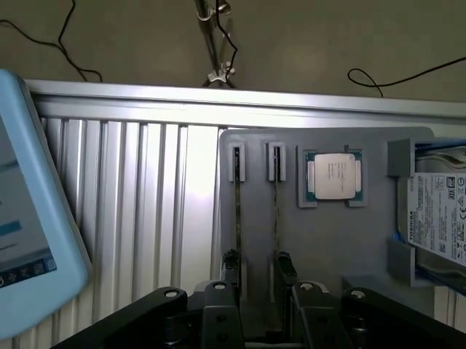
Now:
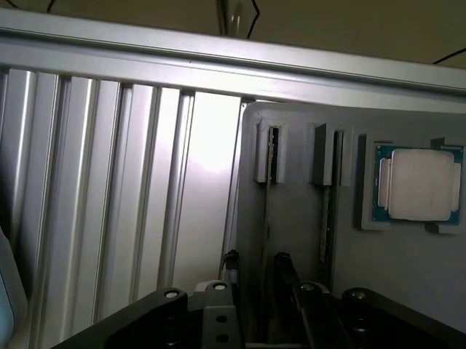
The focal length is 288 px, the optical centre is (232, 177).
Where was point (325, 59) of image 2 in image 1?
[271, 98]
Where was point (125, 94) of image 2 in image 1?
[143, 130]
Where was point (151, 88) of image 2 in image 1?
[159, 125]
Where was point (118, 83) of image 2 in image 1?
[137, 123]
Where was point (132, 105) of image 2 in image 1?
[148, 137]
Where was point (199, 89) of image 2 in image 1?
[190, 123]
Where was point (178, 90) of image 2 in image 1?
[176, 125]
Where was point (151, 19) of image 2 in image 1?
[148, 39]
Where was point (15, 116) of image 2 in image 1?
[74, 149]
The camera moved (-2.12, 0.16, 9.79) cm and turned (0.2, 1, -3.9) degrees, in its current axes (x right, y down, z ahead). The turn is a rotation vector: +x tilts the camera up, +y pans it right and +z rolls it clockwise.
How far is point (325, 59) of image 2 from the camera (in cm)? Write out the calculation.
Same point in image 1: (271, 98)
Lens distortion: small
Without the rotation = (271, 98) rotated by (-0.2, -1, 3.9) degrees = (271, 102)
Disparity in x = 271 - 325 = -54 px
Pixels from centre = 271 - 232 = 39 px
Depth = (focal length · move right - pixels from centre · move ahead) / disparity = (288 · (-2.12) - 39 · 9.79) / (-54) = (-610.56 - 381.81) / (-54) = -992.37 / (-54) = 18.4 cm
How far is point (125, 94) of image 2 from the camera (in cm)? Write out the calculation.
Same point in image 1: (143, 130)
Lens distortion: small
Without the rotation = (143, 130) rotated by (-0.2, -1, 3.9) degrees = (141, 125)
Disparity in y = 125 - 94 = 31 px
Pixels from centre = 125 - 177 = -52 px
Depth = (focal length · move down - pixels from centre · move ahead) / disparity = (288 · 0.16 - (-52) · 9.79) / 31 = (46.08 - (-509.08)) / 31 = 555.16 / 31 = 17.9 cm
